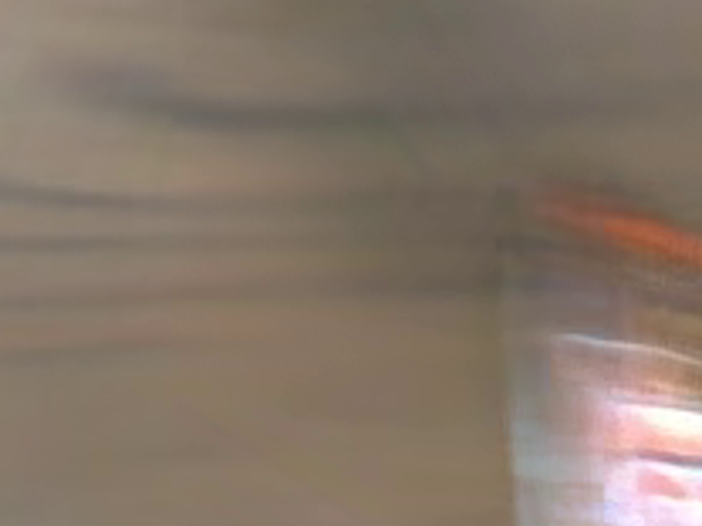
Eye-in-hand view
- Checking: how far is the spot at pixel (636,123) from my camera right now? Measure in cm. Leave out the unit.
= 35.7
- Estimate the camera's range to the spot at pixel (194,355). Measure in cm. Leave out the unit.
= 31.7
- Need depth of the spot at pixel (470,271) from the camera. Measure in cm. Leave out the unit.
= 33.5
